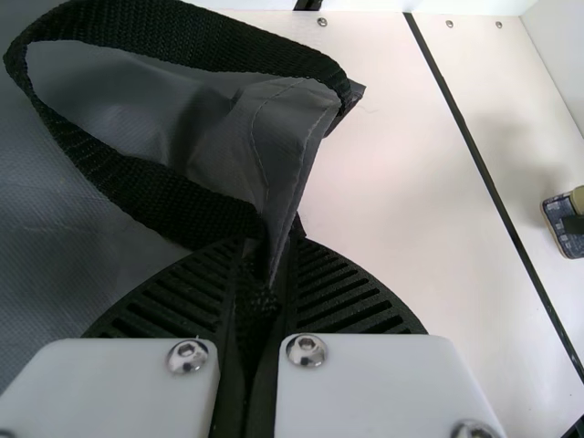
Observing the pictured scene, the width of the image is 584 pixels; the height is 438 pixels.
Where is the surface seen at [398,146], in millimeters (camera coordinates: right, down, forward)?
(131, -82, 438)

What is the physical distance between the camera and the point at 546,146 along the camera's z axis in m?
0.57

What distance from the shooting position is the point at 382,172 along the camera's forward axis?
1.367 ft

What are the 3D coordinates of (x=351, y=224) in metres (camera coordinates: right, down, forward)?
(0.063, 0.011, 0.379)

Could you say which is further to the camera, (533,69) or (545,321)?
(533,69)

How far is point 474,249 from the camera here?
1.450 ft

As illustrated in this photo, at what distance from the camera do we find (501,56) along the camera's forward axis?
23.40 inches

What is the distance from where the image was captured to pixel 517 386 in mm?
409

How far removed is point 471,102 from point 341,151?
0.26 meters

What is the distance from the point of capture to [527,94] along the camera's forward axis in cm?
59.5

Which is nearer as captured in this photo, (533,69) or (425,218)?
(425,218)

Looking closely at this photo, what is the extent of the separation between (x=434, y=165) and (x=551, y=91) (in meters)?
0.36

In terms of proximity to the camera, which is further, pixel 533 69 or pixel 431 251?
pixel 533 69

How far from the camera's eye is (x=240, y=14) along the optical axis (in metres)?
0.40

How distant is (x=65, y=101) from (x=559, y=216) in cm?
59.9

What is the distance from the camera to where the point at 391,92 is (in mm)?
462

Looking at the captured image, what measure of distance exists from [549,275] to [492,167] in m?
0.17

